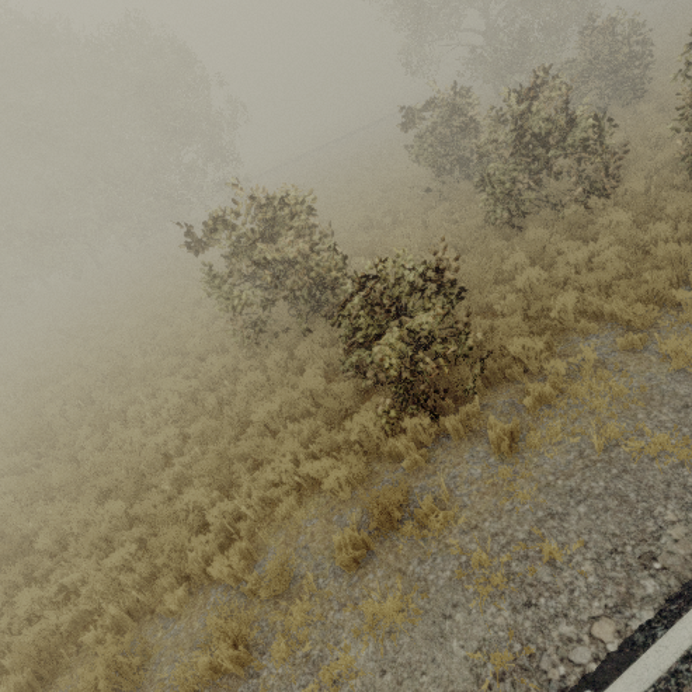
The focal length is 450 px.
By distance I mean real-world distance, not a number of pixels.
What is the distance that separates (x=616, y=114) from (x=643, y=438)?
15183 millimetres

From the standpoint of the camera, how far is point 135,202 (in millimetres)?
29422

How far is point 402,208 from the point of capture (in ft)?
54.0

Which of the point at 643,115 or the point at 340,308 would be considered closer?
the point at 340,308

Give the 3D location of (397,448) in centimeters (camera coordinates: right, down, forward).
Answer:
(78, 151, 661)

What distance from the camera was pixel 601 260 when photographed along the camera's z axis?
8.67m

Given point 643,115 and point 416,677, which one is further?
point 643,115

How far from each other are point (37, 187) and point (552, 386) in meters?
33.7

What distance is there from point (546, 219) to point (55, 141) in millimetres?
24707

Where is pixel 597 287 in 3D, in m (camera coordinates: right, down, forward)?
(4.52, -1.06, 7.87)

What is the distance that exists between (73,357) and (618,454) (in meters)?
16.7

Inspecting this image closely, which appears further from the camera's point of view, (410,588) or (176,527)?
(176,527)

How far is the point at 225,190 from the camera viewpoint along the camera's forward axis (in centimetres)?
2964

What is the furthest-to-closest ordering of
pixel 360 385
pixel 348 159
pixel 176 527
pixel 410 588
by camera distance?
pixel 348 159, pixel 360 385, pixel 176 527, pixel 410 588

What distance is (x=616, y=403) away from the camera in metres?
5.77

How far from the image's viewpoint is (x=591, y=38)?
1595 cm

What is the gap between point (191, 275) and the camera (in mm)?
20984

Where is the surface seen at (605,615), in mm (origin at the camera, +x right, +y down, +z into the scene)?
(2318, 2401, 3905)

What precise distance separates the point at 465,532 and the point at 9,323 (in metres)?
31.8

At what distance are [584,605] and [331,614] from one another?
2589 mm

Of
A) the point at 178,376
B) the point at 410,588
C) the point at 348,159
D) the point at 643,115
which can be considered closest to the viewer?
the point at 410,588

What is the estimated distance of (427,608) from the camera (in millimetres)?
4608
